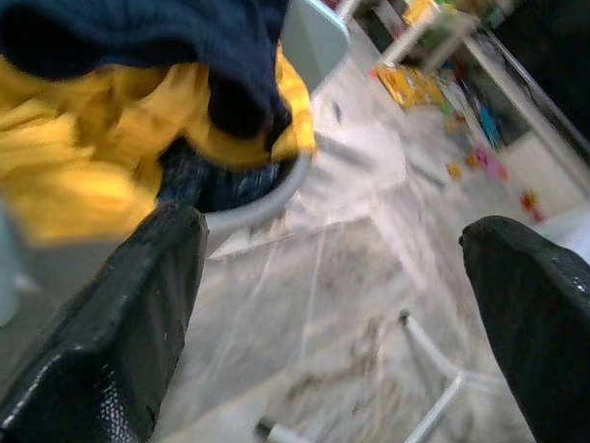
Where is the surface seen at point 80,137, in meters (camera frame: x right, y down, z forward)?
(-0.139, -0.054, 0.251)

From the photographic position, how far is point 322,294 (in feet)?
3.527

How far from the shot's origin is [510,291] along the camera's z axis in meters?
0.080

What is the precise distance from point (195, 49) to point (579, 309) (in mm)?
262

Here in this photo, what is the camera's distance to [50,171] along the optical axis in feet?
0.754

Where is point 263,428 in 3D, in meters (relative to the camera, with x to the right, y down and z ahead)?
(-0.067, 0.436, 0.826)

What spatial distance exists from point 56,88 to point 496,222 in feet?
0.843

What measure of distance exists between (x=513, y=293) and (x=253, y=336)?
34.98 inches

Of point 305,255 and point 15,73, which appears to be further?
point 305,255

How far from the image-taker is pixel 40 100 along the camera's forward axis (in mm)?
233

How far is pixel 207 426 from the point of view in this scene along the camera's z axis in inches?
30.89

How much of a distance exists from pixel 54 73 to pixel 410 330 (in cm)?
114.5

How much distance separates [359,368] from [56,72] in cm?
97.3

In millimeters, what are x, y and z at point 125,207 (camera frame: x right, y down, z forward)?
(-113, -9, 260)

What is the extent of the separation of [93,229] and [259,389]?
2.382 ft

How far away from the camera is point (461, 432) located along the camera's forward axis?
108.1cm

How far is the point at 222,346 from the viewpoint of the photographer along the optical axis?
874mm

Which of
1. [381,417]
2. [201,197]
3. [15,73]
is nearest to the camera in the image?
[15,73]

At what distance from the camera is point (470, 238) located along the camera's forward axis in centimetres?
9.8

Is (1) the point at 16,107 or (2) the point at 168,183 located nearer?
(1) the point at 16,107

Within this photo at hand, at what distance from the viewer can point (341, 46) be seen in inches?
20.74

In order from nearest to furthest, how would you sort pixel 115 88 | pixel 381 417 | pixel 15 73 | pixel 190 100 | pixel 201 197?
pixel 15 73
pixel 115 88
pixel 190 100
pixel 201 197
pixel 381 417

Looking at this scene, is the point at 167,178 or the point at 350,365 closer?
the point at 167,178
